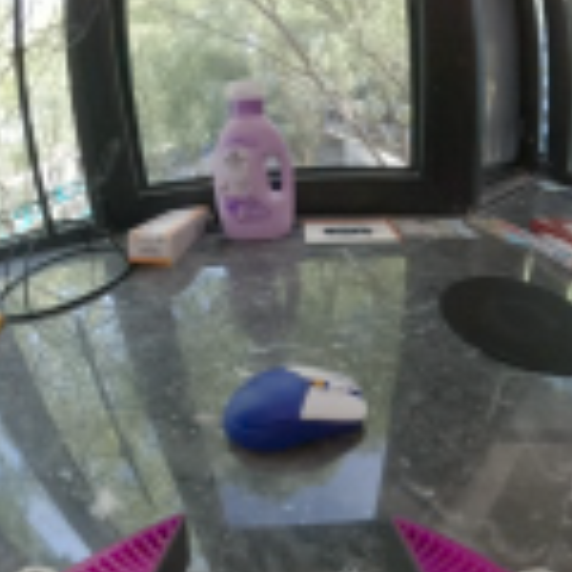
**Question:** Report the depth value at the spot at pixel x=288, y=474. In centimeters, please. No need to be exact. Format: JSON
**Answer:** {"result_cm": 27}

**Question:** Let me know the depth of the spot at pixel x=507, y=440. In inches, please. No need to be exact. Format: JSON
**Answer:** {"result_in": 11}

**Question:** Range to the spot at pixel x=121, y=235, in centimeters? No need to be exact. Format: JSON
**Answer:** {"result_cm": 79}

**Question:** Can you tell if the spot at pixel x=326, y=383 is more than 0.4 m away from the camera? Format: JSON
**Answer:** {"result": false}

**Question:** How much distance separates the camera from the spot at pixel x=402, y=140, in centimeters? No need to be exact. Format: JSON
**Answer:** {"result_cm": 79}

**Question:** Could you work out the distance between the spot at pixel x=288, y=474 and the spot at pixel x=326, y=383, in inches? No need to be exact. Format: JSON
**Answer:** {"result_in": 3}

